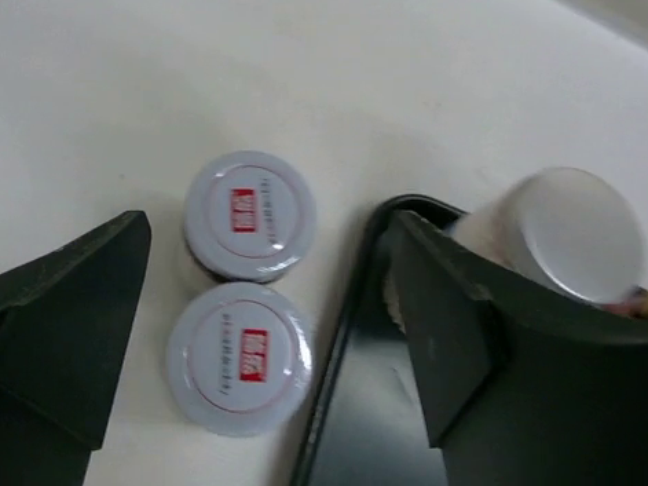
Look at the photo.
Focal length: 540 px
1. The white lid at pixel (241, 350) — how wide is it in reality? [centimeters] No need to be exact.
6 cm
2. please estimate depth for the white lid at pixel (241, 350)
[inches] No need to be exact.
9 in
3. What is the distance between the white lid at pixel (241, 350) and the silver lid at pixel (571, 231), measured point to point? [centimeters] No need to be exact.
14 cm
